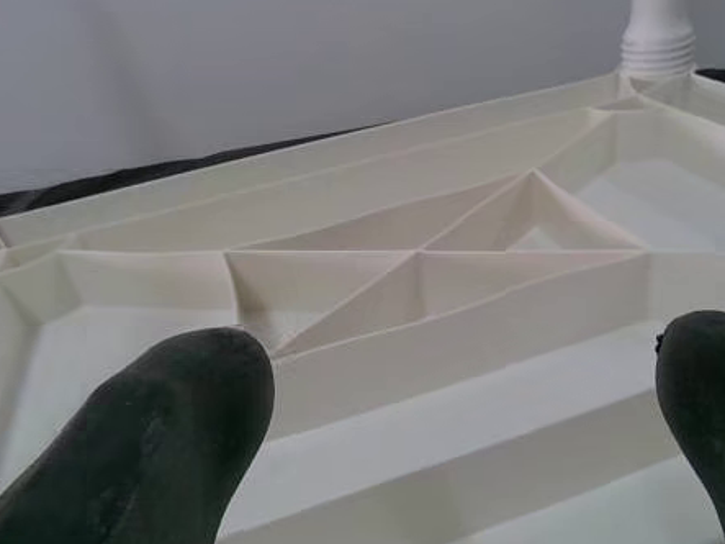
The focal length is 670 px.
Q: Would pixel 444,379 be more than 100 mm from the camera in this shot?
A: Yes.
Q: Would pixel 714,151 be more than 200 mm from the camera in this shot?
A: Yes.
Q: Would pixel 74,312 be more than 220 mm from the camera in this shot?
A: Yes.
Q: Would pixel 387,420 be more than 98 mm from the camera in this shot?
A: Yes.
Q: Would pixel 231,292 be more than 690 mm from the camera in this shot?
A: No.
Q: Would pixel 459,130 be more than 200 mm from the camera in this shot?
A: Yes.
